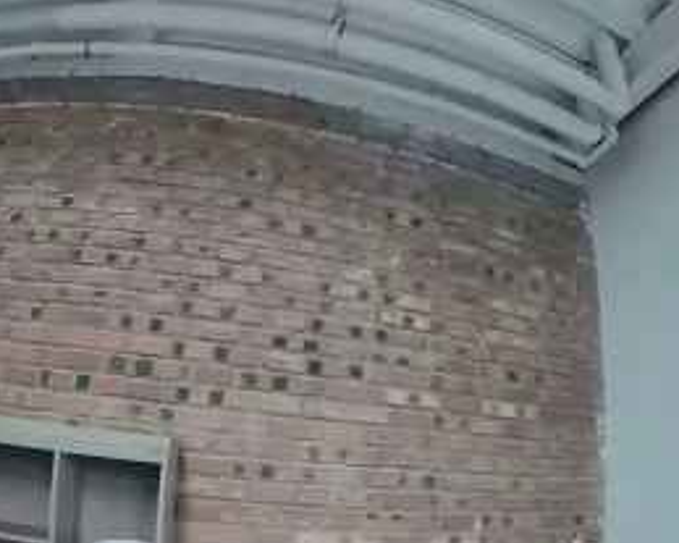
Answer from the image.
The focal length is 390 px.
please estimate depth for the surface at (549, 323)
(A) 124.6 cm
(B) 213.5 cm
A
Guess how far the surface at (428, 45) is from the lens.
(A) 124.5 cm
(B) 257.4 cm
A
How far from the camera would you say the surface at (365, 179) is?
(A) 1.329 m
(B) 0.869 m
A
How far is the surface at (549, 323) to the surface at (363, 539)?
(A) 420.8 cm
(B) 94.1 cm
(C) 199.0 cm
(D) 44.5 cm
B
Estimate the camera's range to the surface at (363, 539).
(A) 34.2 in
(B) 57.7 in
A
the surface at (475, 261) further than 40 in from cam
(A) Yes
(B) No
A
